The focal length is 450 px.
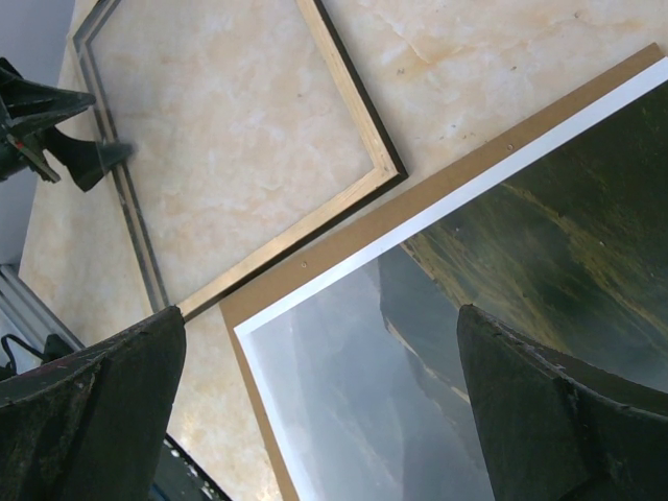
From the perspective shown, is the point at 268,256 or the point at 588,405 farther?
the point at 268,256

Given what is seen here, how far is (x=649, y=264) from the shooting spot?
0.266 metres

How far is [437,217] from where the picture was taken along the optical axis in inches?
13.26

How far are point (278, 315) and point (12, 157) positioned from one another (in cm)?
33.2

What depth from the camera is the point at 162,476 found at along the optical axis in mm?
510

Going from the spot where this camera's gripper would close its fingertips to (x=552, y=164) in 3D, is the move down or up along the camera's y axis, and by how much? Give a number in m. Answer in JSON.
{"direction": "up", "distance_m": 0.078}

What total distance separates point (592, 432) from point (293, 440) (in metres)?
0.371

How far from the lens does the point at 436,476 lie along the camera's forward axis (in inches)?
13.15

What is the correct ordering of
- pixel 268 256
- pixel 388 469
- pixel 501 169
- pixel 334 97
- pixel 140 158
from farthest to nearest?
pixel 140 158, pixel 268 256, pixel 334 97, pixel 388 469, pixel 501 169

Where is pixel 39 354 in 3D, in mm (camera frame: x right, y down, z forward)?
(-445, 157, 672)

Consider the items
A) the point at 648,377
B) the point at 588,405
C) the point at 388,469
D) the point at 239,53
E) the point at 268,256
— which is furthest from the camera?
the point at 239,53

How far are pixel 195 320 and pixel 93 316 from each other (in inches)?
8.11

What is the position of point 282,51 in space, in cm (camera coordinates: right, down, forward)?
(-4.9, -18.8, 42.7)

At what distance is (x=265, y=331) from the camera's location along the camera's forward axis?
0.426 metres

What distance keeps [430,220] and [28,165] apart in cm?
42.7

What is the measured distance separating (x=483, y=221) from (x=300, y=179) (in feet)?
0.564

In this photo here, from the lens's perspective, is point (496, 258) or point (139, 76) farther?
point (139, 76)

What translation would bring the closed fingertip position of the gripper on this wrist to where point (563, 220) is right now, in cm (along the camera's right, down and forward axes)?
(15.2, -4.1, 14.2)

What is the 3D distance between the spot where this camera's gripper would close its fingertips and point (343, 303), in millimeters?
233

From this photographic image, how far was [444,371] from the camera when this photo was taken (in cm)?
33.3

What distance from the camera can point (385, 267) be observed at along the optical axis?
36.0 centimetres

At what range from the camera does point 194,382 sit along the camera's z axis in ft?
1.607

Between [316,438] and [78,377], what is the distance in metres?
0.340

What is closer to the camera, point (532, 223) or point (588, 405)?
point (588, 405)

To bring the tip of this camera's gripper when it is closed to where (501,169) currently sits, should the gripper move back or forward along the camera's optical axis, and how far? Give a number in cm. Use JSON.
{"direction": "forward", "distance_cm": 16.4}

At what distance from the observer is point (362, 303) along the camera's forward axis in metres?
0.371

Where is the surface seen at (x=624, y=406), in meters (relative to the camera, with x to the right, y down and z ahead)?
(0.046, 0.025, 0.071)
